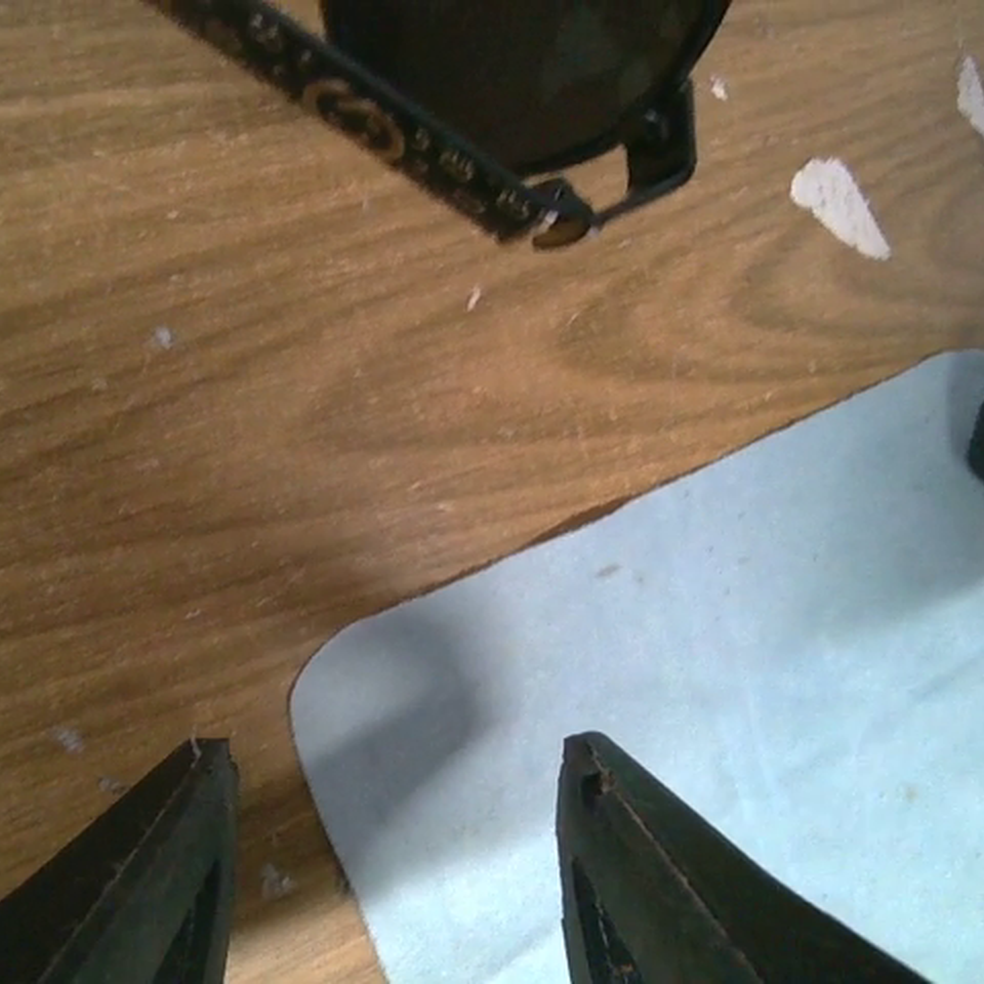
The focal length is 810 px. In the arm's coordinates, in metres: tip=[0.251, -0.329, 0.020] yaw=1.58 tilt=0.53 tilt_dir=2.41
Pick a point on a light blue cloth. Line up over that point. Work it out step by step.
Light blue cloth: pixel (800, 626)
Where the gripper would land: (370, 761)
Gap right in the picture ≈ 0.073 m
Gap up in the picture ≈ 0.011 m
Picture right, in the arm's axes = (cos(yaw), sin(yaw)) = (cos(1.58), sin(1.58)) = (-0.009, 1.000)
Picture up, in the arm's axes = (-sin(yaw), cos(yaw)) = (-1.000, -0.009)
Move = gap right · picture right + gap up · picture up = 0.073 · (-0.009, 1.000) + 0.011 · (-1.000, -0.009) = (-0.012, 0.073) m
Goal = tip + move = (0.251, -0.329) + (-0.012, 0.073) = (0.239, -0.256) m
Length of the move = √((-0.012)² + 0.073²) = 0.074 m
Lined up before moving (within 0.02 m)? 0.074 ≥ 0.02, so no
